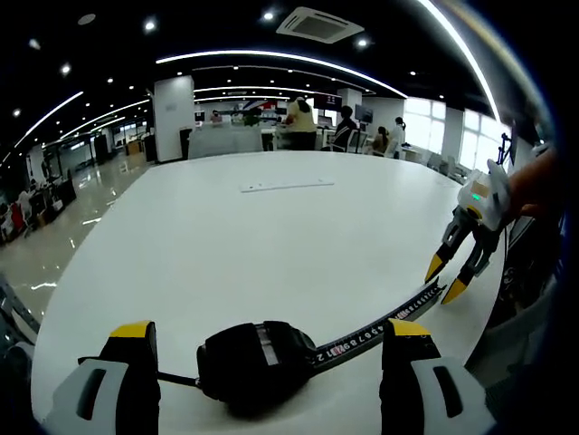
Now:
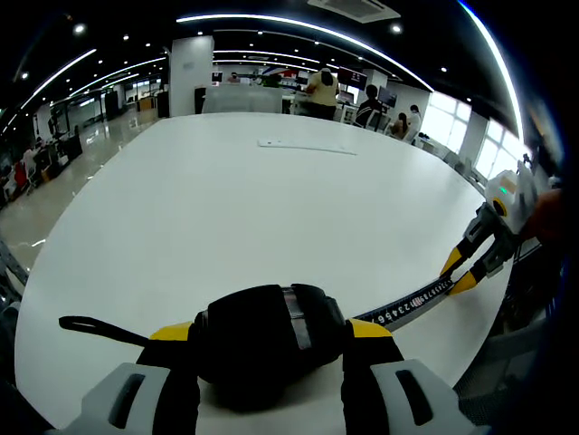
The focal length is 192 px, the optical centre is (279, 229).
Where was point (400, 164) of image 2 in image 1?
[381, 182]
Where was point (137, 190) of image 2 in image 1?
[137, 243]
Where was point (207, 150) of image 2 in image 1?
[196, 200]
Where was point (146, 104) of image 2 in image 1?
[134, 148]
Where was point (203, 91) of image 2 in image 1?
[187, 133]
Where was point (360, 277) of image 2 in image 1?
[343, 303]
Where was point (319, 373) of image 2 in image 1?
[309, 387]
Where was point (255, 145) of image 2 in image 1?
[240, 189]
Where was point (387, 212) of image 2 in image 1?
[368, 236]
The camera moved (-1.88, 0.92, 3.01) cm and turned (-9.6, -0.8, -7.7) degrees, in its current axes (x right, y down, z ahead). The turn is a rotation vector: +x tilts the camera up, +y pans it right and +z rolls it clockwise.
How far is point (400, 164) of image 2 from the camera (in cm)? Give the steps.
Match in image 1: (381, 182)
Lens distortion: too large to triangulate
Depth by eye ~ 56.3 cm
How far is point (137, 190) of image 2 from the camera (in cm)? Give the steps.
Match in image 1: (137, 243)
Lens distortion: too large to triangulate
Depth by eye ~ 26.2 cm
